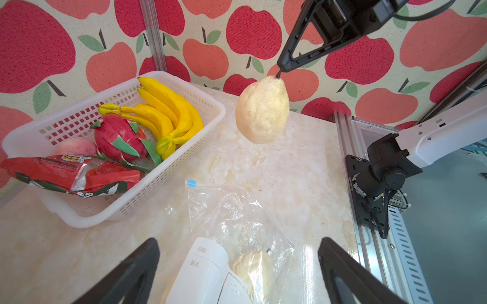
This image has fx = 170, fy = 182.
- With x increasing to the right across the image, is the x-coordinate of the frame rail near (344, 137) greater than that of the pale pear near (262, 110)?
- Yes
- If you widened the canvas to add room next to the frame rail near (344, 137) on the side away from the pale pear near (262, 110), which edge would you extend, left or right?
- Right
